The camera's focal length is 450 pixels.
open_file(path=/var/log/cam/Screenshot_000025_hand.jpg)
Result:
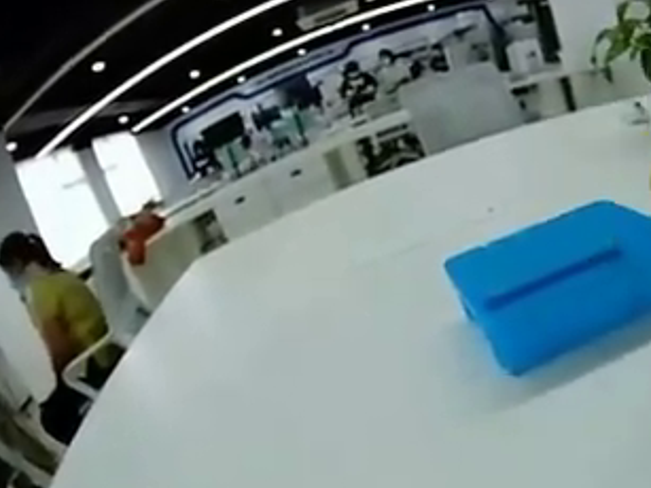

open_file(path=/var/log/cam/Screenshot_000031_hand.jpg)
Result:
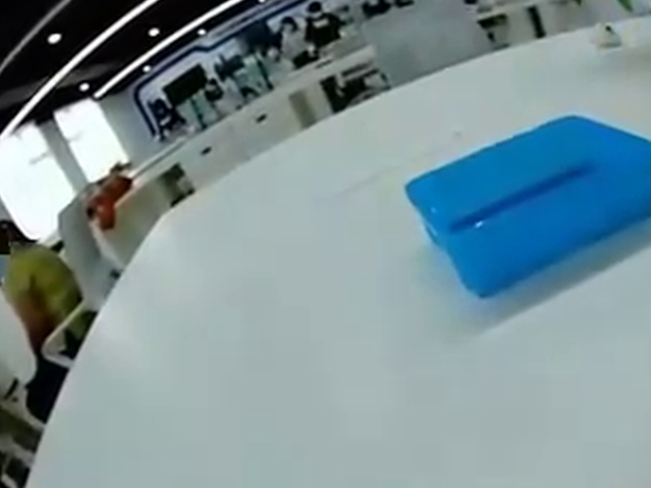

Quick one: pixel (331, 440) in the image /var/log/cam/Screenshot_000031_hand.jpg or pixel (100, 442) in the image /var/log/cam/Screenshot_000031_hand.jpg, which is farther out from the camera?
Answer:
pixel (100, 442) in the image /var/log/cam/Screenshot_000031_hand.jpg
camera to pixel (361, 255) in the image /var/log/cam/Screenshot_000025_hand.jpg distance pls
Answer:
63.8 centimetres
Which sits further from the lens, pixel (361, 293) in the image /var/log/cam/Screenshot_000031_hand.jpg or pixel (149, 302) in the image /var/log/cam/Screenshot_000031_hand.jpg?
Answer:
pixel (149, 302) in the image /var/log/cam/Screenshot_000031_hand.jpg
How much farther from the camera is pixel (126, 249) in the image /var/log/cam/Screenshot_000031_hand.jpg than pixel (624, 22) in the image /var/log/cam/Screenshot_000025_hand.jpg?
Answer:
232.3 centimetres
